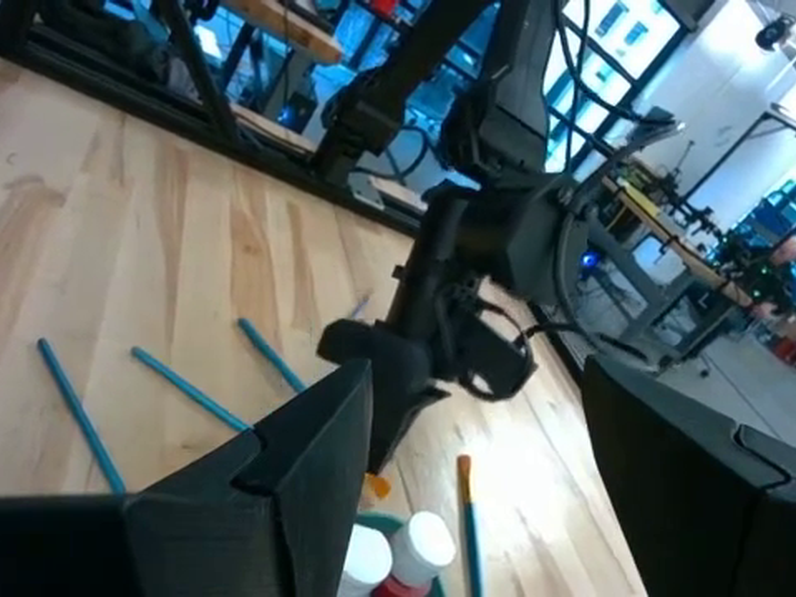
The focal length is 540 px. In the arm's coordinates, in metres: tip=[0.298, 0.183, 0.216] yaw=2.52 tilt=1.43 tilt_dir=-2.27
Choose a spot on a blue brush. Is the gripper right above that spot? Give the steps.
Blue brush: pixel (67, 390)
Going straight down, the gripper lands: below the image
Offset right in the image ≈ -0.125 m
Offset up in the image ≈ 0.153 m
Image right, in the arm's axes = (cos(yaw), sin(yaw)) = (cos(2.52), sin(2.52)) = (-0.813, 0.582)
Image up, in the arm's axes = (-sin(yaw), cos(yaw)) = (-0.582, -0.813)
Move = offset right * image right + offset up * image up = -0.125 * (-0.813, 0.582) + 0.153 * (-0.582, -0.813) = (0.013, -0.197) m
New position = tip + move = (0.298, 0.183) + (0.013, -0.197) = (0.311, -0.014) m
Distance to move = sqrt(0.013^2 + (-0.197)^2) = 0.197 m
Lined up (within 0.02 m)? 0.197 >= 0.02, so no
